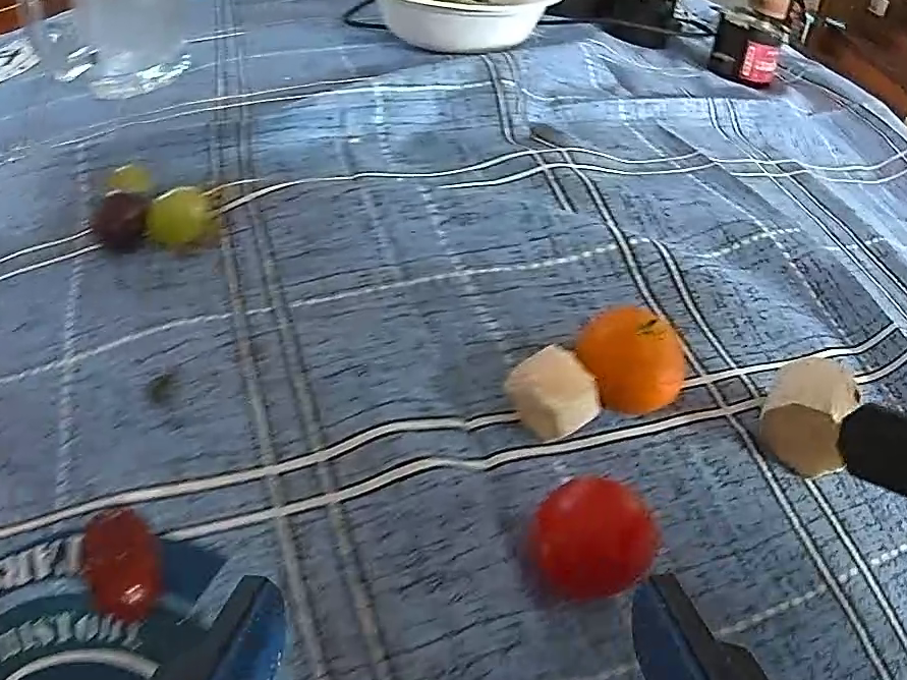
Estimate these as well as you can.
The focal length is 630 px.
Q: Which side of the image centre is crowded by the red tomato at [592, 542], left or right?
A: right
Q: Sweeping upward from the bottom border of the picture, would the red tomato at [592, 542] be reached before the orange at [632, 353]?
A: yes
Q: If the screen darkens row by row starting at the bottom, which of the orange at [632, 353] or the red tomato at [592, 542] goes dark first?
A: the red tomato
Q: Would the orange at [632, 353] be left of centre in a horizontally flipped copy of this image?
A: yes
